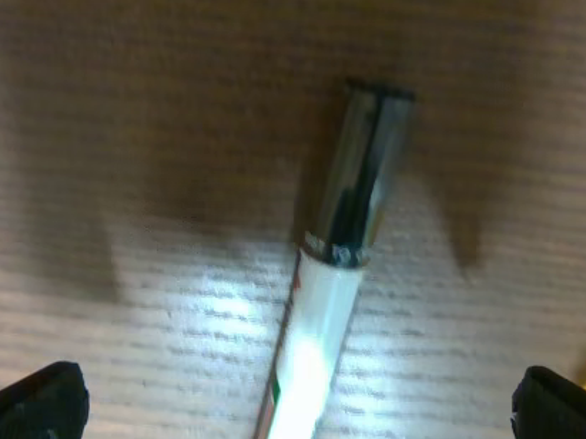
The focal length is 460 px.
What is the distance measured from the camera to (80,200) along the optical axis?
0.108m

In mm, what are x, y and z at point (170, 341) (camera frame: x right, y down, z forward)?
(-32, 32, 121)

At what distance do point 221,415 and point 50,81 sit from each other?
0.095 m

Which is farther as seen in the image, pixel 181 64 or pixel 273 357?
pixel 273 357

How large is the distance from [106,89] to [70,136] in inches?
0.54

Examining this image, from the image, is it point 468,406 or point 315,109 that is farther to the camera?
point 468,406

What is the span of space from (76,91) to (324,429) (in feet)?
0.356

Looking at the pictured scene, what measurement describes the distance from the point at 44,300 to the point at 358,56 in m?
0.095

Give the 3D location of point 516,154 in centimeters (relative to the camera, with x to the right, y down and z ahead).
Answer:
(5.2, -1.5, 10.7)

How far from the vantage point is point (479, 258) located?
0.378 feet

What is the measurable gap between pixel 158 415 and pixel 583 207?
0.406 feet

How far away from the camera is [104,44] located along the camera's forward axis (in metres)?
0.097

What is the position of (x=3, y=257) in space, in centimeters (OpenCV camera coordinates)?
(-7.0, 0.9, 11.2)

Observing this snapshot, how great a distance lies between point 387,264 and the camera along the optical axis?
0.115m

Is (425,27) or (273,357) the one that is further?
(273,357)

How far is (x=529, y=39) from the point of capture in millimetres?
99

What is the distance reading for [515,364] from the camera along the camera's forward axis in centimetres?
12.6

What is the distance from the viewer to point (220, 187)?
108 millimetres

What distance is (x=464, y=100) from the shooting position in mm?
103

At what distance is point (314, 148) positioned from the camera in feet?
0.345
